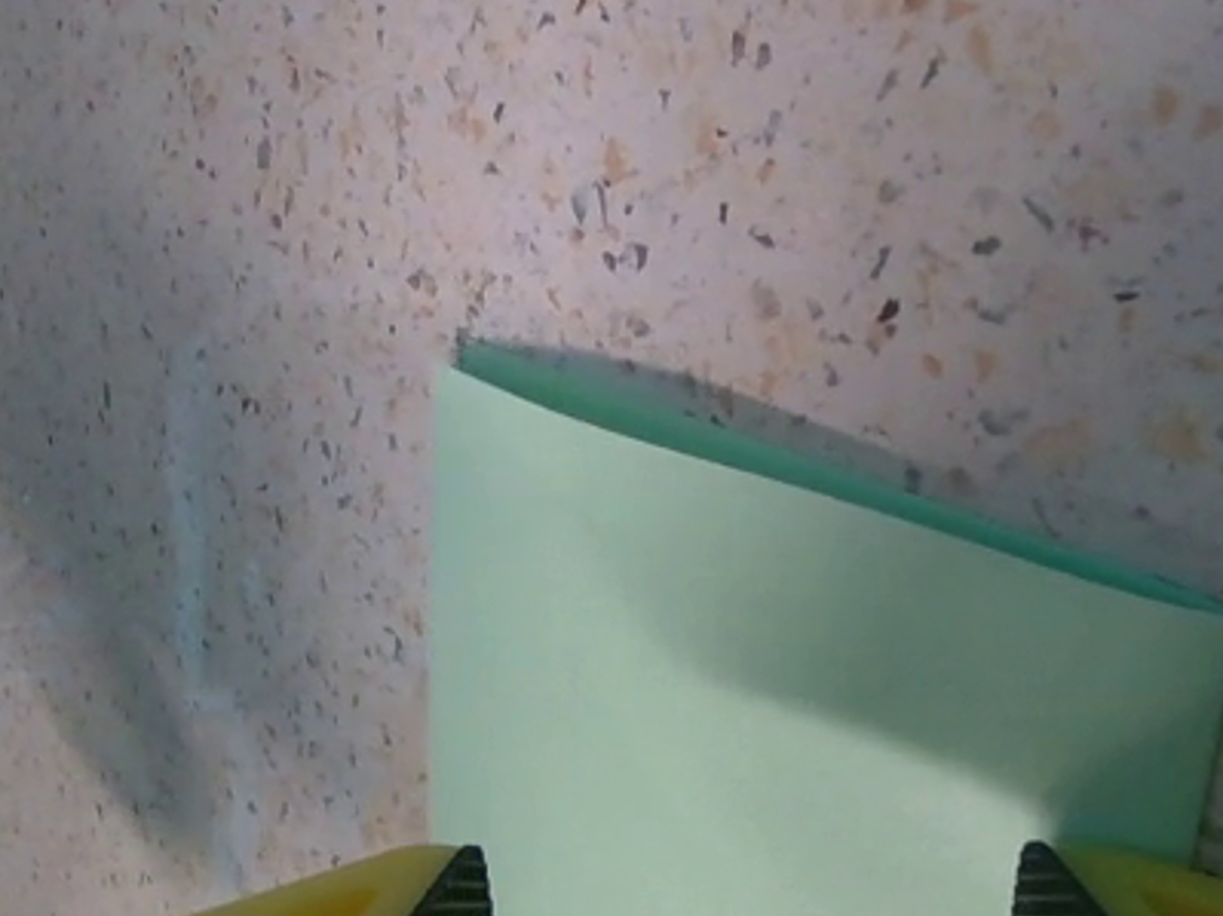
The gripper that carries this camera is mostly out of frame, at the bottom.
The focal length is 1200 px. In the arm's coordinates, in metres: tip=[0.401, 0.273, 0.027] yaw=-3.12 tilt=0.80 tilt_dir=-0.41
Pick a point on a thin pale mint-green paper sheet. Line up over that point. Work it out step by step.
Thin pale mint-green paper sheet: at (770, 706)
Going straight down, the gripper lands at: (895, 826)
Error right in the image ≈ -0.014 m
Error up in the image ≈ 0.007 m
Image right, in the arm's axes = (cos(yaw), sin(yaw)) = (cos(-3.12), sin(-3.12)) = (-1.000, -0.022)
Image up, in the arm's axes = (-sin(yaw), cos(yaw)) = (0.022, -1.000)
Move = error right * image right + error up * image up = -0.014 * (-1.000, -0.022) + 0.007 * (0.022, -1.000) = (0.014, -0.007) m
New position = tip + move = (0.401, 0.273) + (0.014, -0.007) = (0.415, 0.266) m
Length of the move = sqrt(0.014^2 + (-0.007)^2) = 0.016 m
Lined up to begin with (within 0.02 m)? 0.016 < 0.02, so yes
